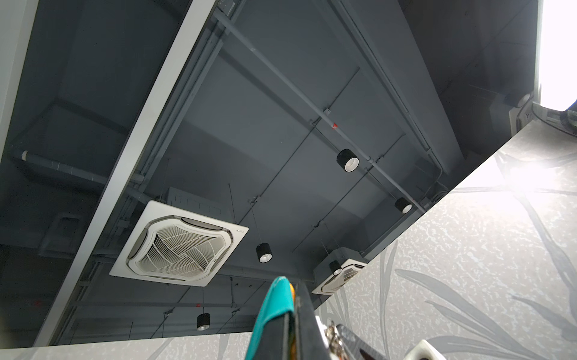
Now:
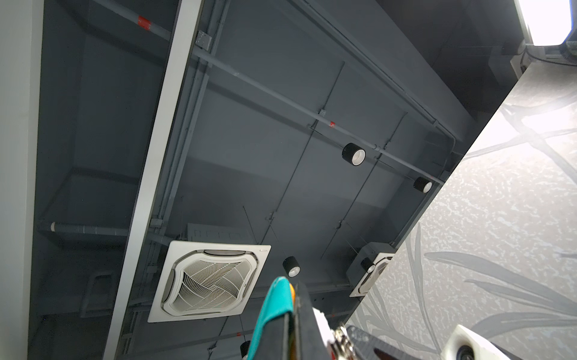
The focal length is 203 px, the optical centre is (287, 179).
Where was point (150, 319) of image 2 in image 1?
[111, 272]
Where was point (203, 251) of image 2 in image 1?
[180, 218]
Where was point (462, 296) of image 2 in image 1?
[419, 314]
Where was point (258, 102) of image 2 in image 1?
[266, 84]
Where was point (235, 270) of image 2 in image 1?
[208, 243]
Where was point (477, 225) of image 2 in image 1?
[448, 254]
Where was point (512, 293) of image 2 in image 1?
[463, 320]
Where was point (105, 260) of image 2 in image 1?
[74, 203]
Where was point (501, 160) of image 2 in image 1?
[483, 201]
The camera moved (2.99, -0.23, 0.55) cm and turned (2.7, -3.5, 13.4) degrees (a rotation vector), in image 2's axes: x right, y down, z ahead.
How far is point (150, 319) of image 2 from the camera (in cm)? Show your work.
In image 1: (111, 272)
Lens distortion: small, but non-square pixels can throw off triangulation
Depth ≈ 195.0 cm
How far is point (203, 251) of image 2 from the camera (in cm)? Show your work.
In image 1: (180, 218)
Lens distortion: small
Corrected for the turn = (180, 218) rotated by (-2.7, 3.5, -13.4) degrees = (207, 249)
Shift in x = 207 - 203 = 4 px, too small to triangulate
Depth ≈ 182.0 cm
